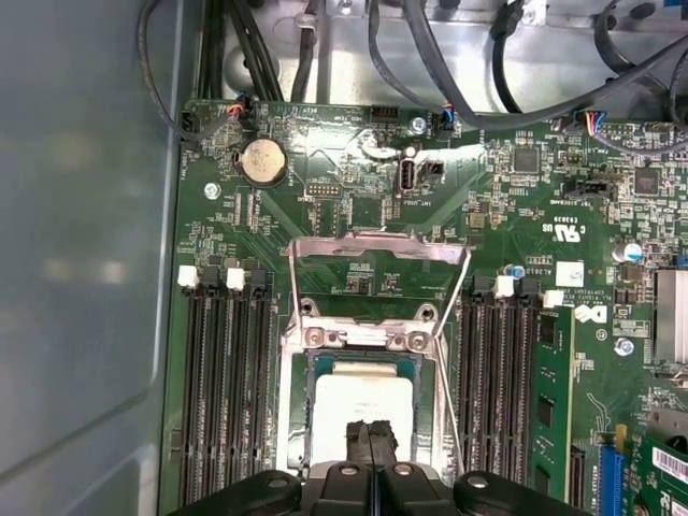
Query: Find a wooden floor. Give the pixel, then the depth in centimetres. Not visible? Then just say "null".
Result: null
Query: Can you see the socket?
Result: Yes
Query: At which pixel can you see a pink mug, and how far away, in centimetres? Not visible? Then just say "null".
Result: null
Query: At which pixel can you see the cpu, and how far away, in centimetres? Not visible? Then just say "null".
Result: 359,401, 18.6 centimeters
